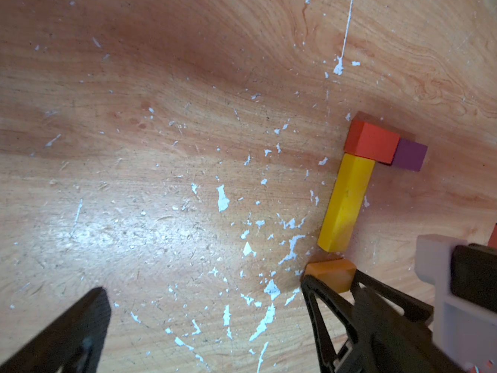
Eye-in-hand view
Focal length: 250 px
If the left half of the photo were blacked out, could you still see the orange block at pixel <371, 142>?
Yes.
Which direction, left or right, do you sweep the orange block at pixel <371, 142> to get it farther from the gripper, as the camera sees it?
Right.
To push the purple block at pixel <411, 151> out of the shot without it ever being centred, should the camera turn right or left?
Left.
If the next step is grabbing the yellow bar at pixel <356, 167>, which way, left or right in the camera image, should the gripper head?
Right.
